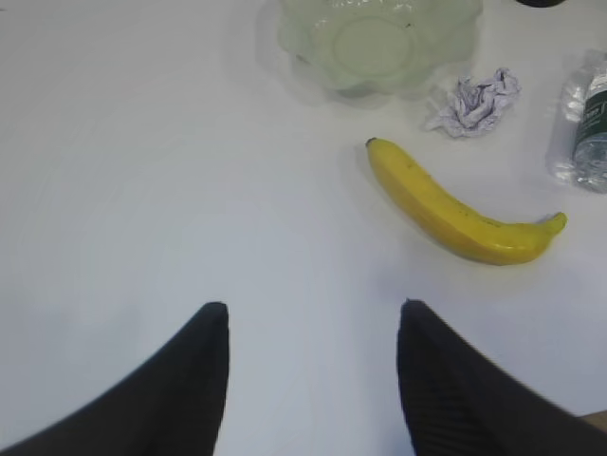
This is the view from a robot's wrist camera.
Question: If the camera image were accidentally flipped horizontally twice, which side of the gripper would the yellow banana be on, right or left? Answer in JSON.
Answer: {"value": "right"}

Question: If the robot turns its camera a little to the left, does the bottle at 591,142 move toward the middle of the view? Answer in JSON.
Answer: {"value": "no"}

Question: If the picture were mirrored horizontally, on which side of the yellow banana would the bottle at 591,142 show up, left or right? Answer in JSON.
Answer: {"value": "left"}

